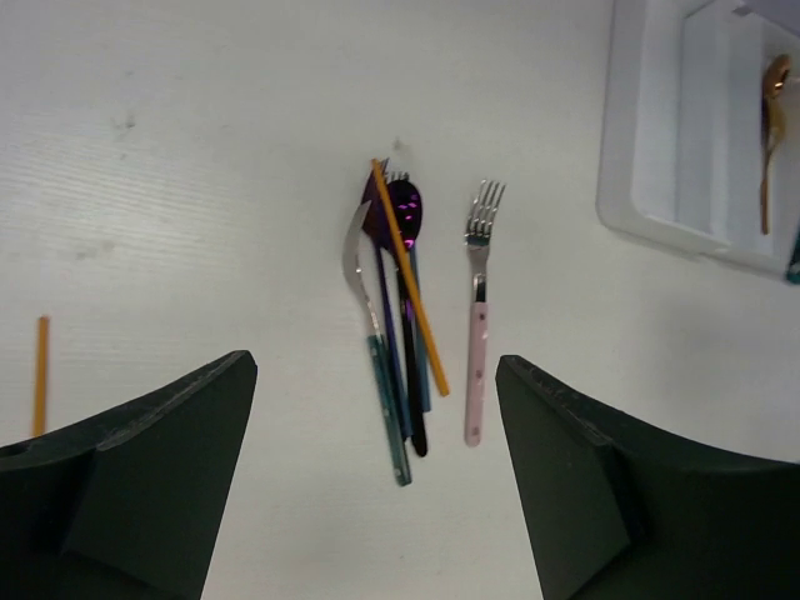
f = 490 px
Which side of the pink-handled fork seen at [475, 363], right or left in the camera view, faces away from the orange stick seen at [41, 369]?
right
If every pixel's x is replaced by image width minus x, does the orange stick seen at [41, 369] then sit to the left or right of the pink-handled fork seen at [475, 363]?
right
